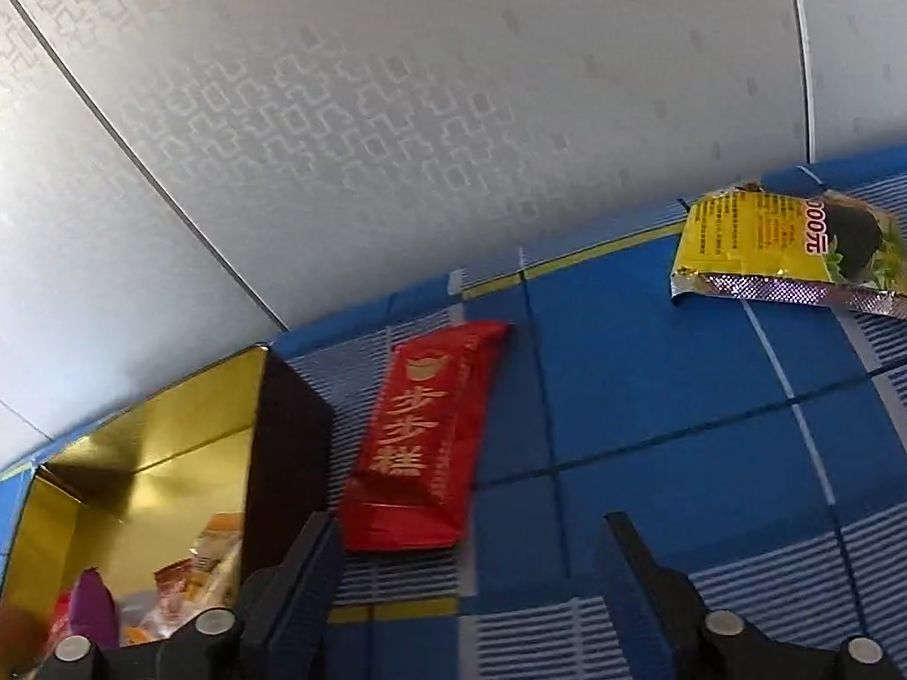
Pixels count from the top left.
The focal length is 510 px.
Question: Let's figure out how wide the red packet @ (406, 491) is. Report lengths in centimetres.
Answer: 5.0 cm wide.

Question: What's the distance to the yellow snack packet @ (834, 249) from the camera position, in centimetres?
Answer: Somewhere near 16.4 cm.

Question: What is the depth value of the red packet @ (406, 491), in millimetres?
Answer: Approximately 200 mm.

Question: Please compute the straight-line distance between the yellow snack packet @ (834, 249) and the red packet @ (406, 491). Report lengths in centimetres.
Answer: Best guess: 20.1 cm.

